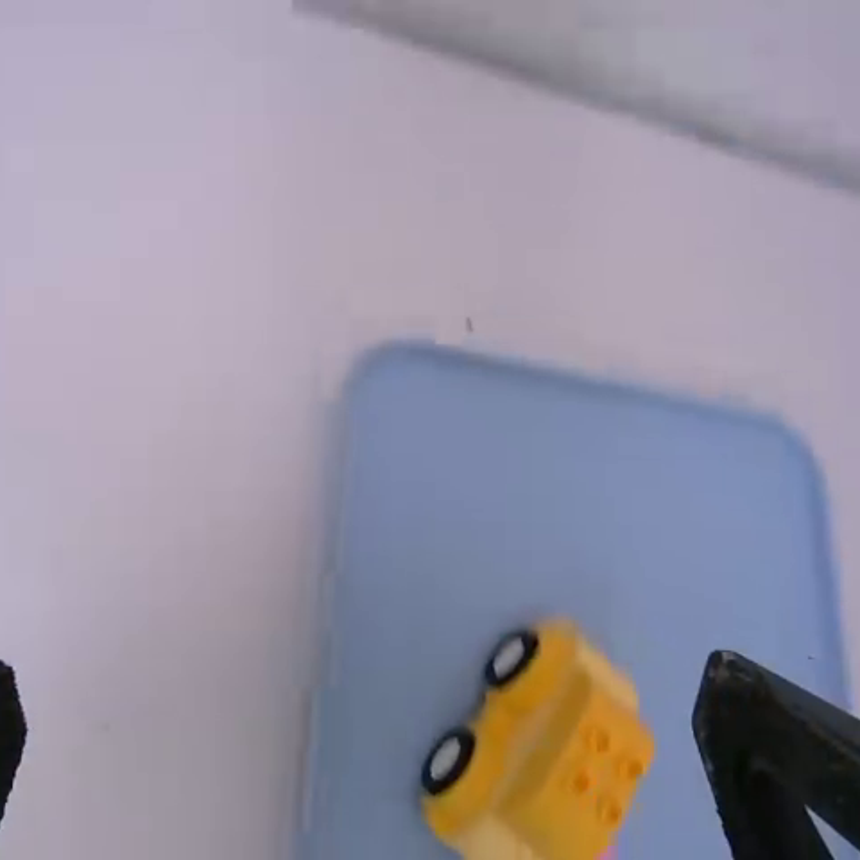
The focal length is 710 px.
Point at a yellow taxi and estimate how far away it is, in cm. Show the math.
Location: (540, 730)
Edge pixels: (475, 714), (628, 810)
Apparent size = √((628 − 475)² + (810 − 714)²) = 181 px
Real size ≈ 6.5 cm
Distance from the camera = focal length × real size ÷ apparent size = 710 × 6.5 ÷ 181 = 25.5 cm
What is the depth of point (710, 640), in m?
0.35
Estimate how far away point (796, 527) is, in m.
0.38
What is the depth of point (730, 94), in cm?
41.7
